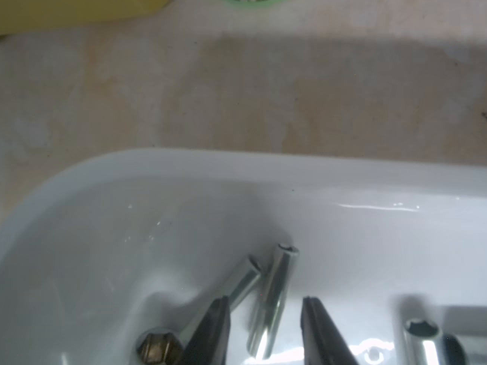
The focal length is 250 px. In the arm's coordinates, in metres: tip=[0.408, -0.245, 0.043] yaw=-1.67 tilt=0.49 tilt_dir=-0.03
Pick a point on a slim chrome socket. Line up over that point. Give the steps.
Slim chrome socket: at (281, 273)
Where the gripper would land: (272, 289)
Error right in the image ≈ 0.004 m
Error up in the image ≈ 0.007 m
Image right, in the arm's axes = (cos(yaw), sin(yaw)) = (cos(-1.67), sin(-1.67)) = (-0.099, -0.995)
Image up, in the arm's axes = (-sin(yaw), cos(yaw)) = (0.995, -0.099)
Move = error right × image right + error up × image up = 0.004 × (-0.099, -0.995) + 0.007 × (0.995, -0.099) = (0.007, -0.005) m
Target = tip + move = (0.408, -0.245) + (0.007, -0.005) = (0.415, -0.250) m
Distance to move = √(0.007² + (-0.005)²) = 0.009 m
Already lined up (within 0.02 m)? 0.009 < 0.02, so yes
